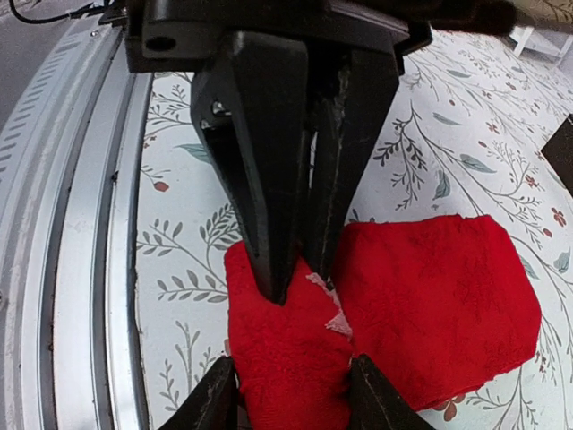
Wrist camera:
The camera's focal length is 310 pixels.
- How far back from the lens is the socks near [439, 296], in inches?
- 4.6 inches.
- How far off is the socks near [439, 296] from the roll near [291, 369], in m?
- 0.074 metres.
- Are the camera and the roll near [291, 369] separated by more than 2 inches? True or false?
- True.
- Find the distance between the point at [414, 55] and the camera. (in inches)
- 10.4 inches.
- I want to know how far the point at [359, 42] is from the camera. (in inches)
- 2.8 inches.
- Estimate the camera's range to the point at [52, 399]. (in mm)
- 85 millimetres.
